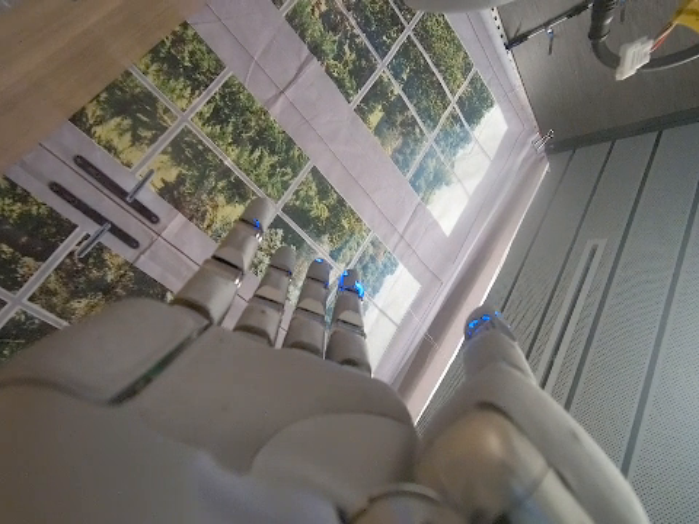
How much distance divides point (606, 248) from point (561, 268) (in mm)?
183

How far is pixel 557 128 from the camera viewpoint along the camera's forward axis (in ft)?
6.560

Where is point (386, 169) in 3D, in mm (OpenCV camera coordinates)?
(82, -190, 739)

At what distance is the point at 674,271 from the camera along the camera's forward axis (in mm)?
1220

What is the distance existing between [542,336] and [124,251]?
59.59 inches

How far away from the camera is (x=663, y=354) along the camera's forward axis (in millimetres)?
1097

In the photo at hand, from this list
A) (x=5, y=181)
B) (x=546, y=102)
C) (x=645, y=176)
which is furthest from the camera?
(x=546, y=102)

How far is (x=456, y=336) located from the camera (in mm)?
857

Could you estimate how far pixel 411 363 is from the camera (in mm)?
808

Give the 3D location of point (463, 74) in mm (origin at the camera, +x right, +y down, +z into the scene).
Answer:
(294, -445, 865)

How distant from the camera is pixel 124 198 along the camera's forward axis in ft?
1.552

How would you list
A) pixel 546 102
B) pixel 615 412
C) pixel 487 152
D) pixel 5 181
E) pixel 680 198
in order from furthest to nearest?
pixel 546 102 > pixel 680 198 > pixel 615 412 > pixel 487 152 > pixel 5 181

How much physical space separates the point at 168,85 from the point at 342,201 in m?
0.345

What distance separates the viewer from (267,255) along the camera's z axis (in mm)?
594

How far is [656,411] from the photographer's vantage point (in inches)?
40.60

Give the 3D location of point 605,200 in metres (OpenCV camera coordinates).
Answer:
(1.224, -0.272, 1.601)

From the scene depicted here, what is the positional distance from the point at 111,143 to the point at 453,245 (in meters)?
0.745

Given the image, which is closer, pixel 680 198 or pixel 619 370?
pixel 619 370

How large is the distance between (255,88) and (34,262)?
40.7 centimetres

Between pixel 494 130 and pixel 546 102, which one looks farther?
pixel 546 102

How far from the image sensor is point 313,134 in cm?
64.0

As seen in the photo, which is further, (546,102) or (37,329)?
(546,102)

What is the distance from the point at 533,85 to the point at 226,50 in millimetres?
1940
